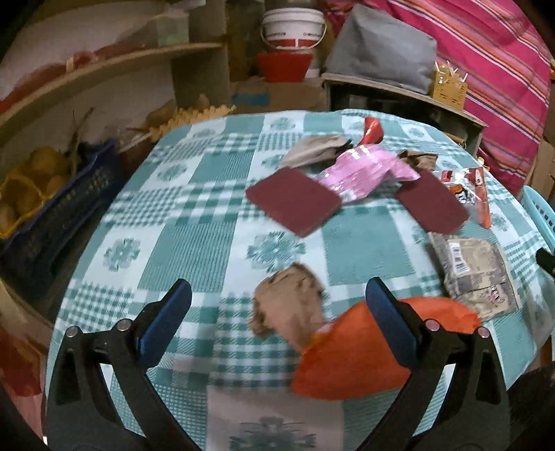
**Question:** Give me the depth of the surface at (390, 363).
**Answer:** The distance between the lens and the surface at (390, 363) is 0.087 meters.

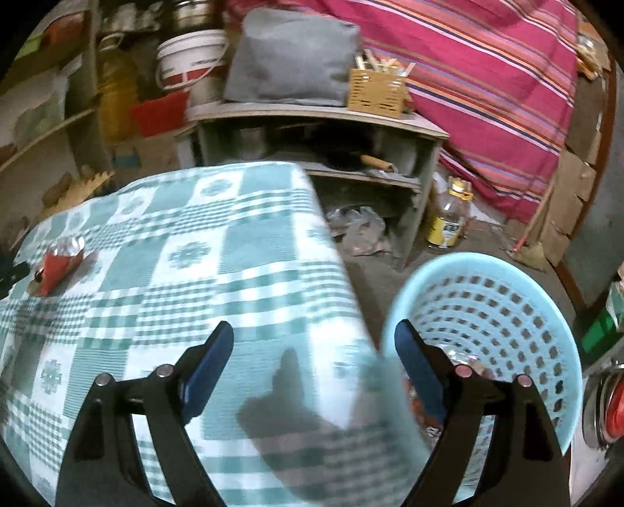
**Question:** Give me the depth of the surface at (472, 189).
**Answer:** The distance between the lens and the surface at (472, 189) is 1.037 meters.

